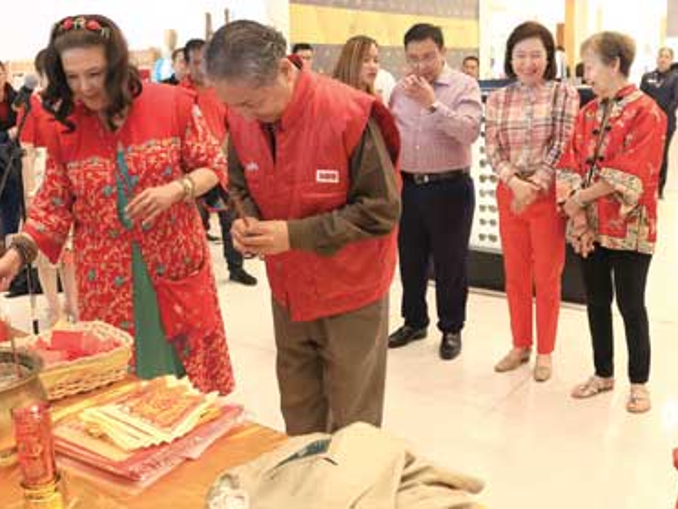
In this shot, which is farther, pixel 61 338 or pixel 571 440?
pixel 571 440

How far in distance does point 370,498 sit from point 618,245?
7.29 ft

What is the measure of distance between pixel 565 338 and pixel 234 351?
1634 millimetres

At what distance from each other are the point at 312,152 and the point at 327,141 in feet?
0.14

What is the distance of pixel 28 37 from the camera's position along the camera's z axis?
732 cm

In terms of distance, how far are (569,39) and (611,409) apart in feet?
42.0

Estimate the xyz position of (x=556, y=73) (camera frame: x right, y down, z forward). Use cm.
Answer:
(89, -74, 349)

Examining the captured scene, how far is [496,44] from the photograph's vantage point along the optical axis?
10.9 meters

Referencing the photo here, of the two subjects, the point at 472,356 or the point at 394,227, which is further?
the point at 472,356

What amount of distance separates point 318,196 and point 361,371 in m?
0.47

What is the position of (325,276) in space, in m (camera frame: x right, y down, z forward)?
(-0.03, 0.05, 2.02)

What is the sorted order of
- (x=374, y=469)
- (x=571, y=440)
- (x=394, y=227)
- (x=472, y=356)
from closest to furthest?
(x=374, y=469), (x=394, y=227), (x=571, y=440), (x=472, y=356)

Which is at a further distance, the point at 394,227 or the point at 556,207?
the point at 556,207

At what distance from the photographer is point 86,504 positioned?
1.20m

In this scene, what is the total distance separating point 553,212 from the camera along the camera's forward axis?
3385 mm

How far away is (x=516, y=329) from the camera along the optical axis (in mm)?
3776

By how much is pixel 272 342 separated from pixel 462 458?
1562mm

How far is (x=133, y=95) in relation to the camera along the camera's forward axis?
6.86ft

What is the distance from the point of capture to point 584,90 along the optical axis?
4.52m

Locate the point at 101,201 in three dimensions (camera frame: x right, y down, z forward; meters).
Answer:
(-0.61, -0.14, 2.08)

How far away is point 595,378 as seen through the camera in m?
3.46

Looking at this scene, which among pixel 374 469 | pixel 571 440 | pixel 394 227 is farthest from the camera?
pixel 571 440

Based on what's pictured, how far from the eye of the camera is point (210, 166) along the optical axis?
85.9 inches
